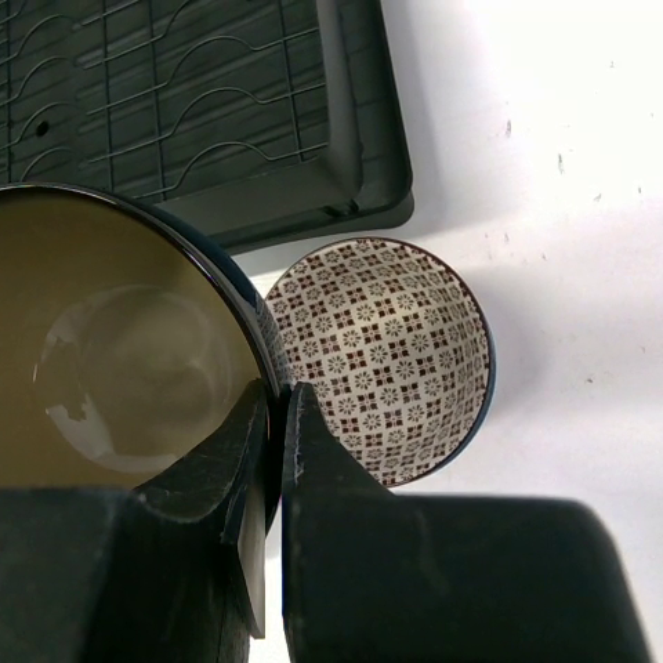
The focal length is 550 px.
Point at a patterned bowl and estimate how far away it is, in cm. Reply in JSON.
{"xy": [387, 359], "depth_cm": 30.0}
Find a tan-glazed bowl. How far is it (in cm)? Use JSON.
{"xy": [69, 359], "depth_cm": 18.8}
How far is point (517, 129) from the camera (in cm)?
31.7
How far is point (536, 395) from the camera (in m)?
0.291
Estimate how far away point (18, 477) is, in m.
0.177
